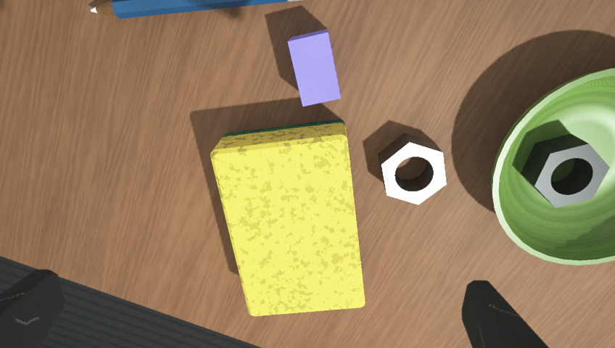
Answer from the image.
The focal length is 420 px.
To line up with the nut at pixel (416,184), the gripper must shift right.
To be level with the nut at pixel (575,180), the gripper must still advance 0.122 m.
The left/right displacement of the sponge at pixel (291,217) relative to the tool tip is 0.002 m right.
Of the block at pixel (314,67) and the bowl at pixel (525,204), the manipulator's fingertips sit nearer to the block.
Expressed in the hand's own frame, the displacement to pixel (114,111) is 0.098 m left, 0.007 m up and 0.144 m forward.
